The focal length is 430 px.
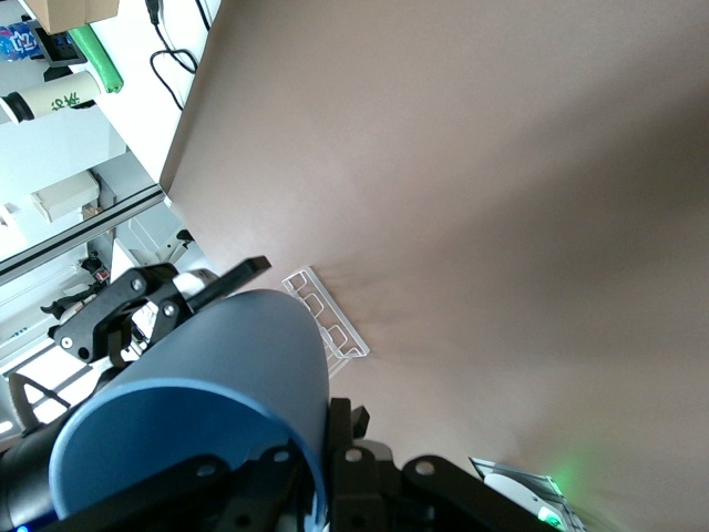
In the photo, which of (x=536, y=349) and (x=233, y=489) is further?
(x=536, y=349)

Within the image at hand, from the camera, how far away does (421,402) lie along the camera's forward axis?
870 millimetres

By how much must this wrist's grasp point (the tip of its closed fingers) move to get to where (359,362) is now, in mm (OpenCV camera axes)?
(16, 152, 793)

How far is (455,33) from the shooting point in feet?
1.35

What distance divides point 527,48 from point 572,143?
95mm

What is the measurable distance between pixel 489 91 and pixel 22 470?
454 millimetres

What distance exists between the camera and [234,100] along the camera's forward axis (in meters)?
0.72

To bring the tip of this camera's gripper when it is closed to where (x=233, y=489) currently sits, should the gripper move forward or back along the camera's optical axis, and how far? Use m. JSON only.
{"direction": "back", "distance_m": 0.054}

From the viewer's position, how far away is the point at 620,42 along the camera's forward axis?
33.0cm

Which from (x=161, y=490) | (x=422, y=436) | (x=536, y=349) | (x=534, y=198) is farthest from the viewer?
(x=422, y=436)

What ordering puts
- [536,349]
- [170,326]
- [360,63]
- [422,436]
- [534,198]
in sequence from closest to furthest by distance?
1. [170,326]
2. [534,198]
3. [360,63]
4. [536,349]
5. [422,436]

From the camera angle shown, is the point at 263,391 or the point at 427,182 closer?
the point at 263,391

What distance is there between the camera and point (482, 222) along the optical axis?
51.5 centimetres

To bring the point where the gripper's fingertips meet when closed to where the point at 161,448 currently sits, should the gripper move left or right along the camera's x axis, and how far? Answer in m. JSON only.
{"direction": "left", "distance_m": 0.060}

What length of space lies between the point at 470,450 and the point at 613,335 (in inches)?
18.33

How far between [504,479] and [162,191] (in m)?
1.11

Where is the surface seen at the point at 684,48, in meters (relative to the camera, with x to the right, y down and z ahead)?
(0.236, -0.159, 0.308)

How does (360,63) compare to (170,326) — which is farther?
(360,63)

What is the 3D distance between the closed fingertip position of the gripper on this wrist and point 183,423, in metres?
0.06

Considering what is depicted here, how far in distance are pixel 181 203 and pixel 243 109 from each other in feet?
1.72

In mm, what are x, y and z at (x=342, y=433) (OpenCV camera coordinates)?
(-4, 51, 132)

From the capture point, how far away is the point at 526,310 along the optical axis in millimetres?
546

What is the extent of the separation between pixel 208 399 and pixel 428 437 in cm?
84.5

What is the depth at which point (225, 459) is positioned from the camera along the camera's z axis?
0.562 feet

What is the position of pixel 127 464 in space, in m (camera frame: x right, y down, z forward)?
(-0.075, 0.065, 0.139)

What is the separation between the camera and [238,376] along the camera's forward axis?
111mm

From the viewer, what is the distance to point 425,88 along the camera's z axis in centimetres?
46.6
